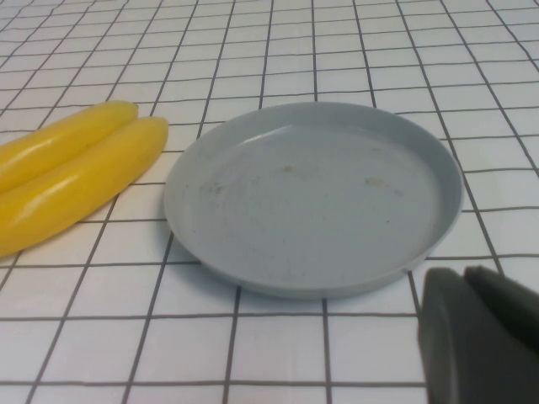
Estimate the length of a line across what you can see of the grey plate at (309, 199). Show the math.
Actual span ≈ 18.8 cm
Opposite edges: (165, 200), (461, 200)
Span in the image = 461 − 165 = 296 px
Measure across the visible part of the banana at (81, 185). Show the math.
Actual span ≈ 3.9 cm
Opposite edges: (68, 161), (95, 209)
Span in the image = √((95 − 68)² + (209 − 161)²) = 55 px
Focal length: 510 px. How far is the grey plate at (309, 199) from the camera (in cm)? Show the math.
Depth = focal length × actual span ÷ span in the image = 510 × 18.8 ÷ 296 = 32.4 cm
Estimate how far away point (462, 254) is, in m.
0.303
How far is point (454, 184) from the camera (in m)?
0.329
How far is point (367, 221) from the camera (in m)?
0.328
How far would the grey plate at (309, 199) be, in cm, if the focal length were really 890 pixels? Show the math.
Depth = focal length × actual span ÷ span in the image = 890 × 18.8 ÷ 296 = 56.5 cm
